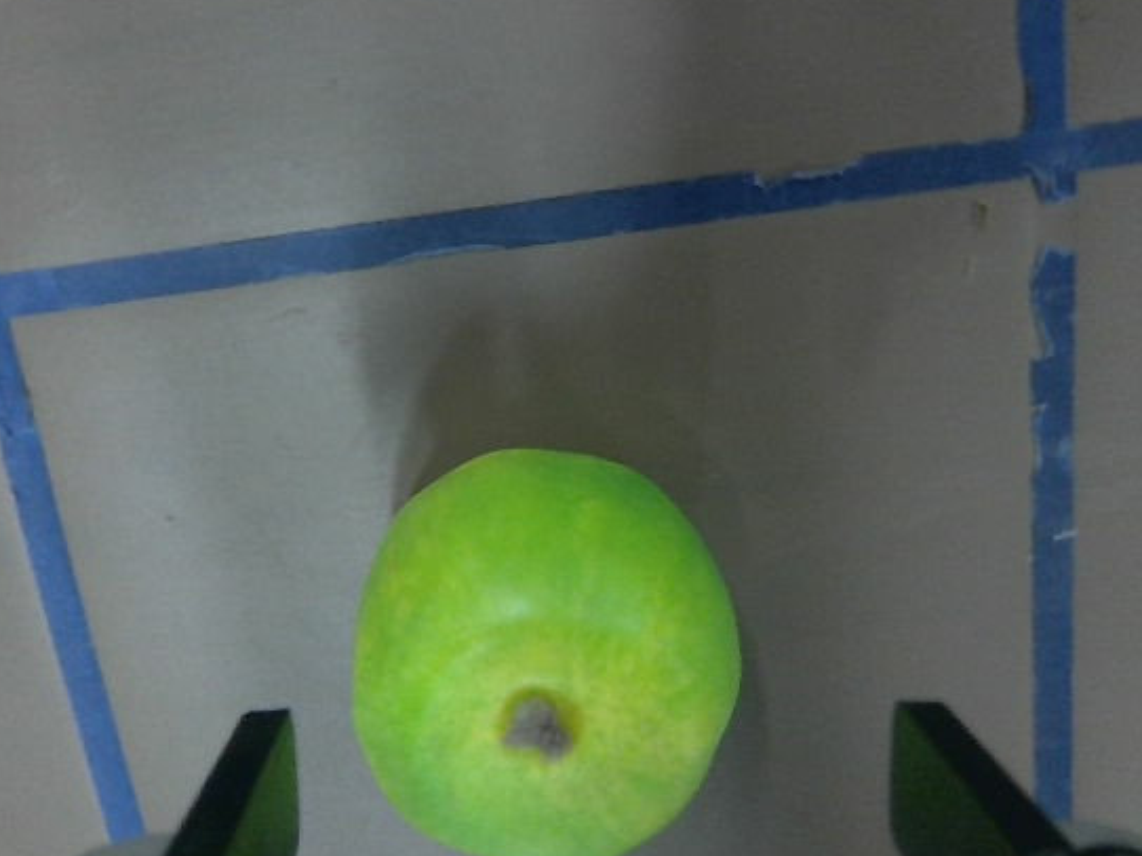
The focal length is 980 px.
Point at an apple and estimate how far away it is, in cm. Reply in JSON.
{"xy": [544, 673], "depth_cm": 17.0}
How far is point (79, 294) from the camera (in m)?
0.219
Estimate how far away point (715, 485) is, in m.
0.230
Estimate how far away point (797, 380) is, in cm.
22.3
